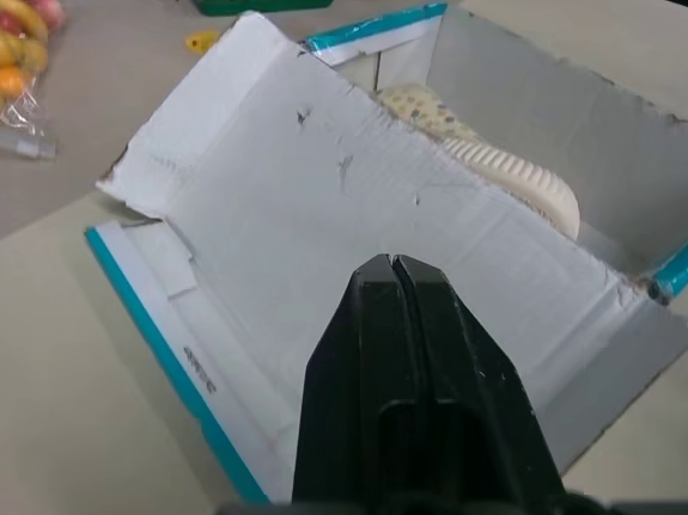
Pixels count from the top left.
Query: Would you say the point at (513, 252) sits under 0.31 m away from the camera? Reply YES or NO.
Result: YES
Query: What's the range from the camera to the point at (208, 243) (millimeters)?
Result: Approximately 257 mm.
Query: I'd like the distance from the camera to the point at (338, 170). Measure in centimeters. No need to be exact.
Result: Looks like 22 cm.
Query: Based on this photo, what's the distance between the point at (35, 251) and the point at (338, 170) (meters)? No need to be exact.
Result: Close to 0.18 m.
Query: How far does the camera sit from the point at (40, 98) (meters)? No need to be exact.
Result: Depth: 0.36 m.
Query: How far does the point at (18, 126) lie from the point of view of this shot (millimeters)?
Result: Depth: 311 mm.
